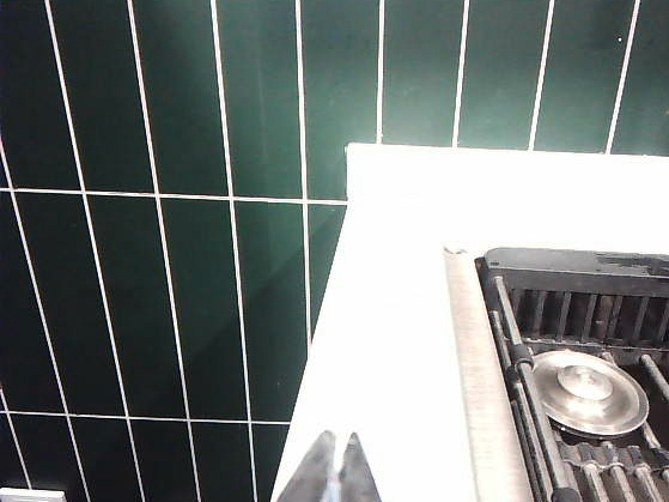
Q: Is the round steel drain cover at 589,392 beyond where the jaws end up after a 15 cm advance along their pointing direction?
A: yes
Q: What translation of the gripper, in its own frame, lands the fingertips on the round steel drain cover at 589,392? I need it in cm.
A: Shift 14.2 cm right, 19.9 cm down and 21.2 cm forward.
